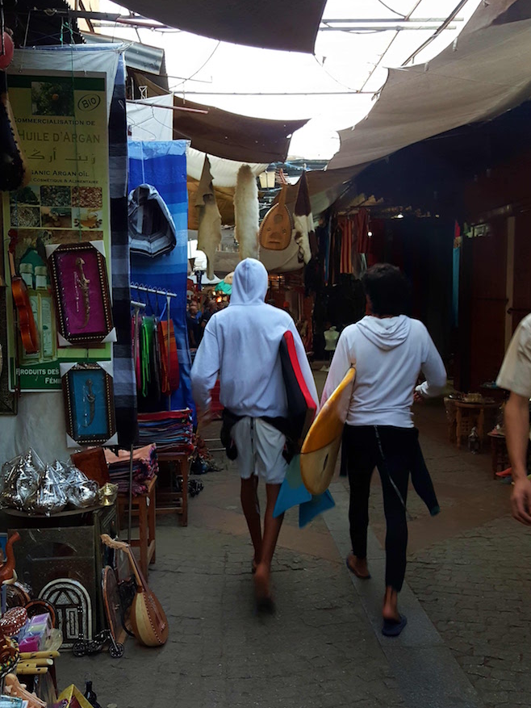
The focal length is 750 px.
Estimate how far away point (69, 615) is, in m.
3.598
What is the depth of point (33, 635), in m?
2.385
